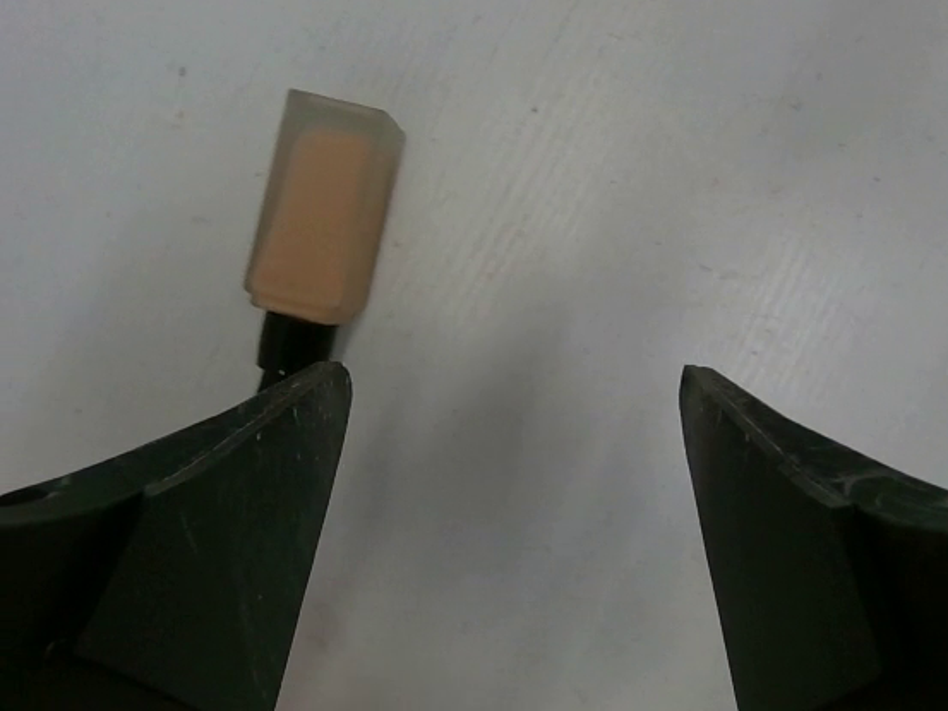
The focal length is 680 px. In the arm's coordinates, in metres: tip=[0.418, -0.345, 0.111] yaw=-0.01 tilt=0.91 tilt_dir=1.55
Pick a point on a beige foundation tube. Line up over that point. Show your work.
Beige foundation tube: at (324, 225)
Where the gripper would land: (521, 360)
Error right in the image ≈ -0.060 m
Error up in the image ≈ 0.043 m
Image right, in the arm's axes = (cos(yaw), sin(yaw)) = (cos(-0.01), sin(-0.01)) = (1.000, -0.010)
Image up, in the arm's axes = (-sin(yaw), cos(yaw)) = (0.010, 1.000)
Move = error right · image right + error up · image up = -0.060 · (1.000, -0.010) + 0.043 · (0.010, 1.000) = (-0.060, 0.044) m
New position = tip + move = (0.418, -0.345) + (-0.060, 0.044) = (0.358, -0.301) m
Distance to move = √((-0.060)² + 0.044²) = 0.074 m
Lined up before the move (within 0.02 m)? 0.074 ≥ 0.02, so no
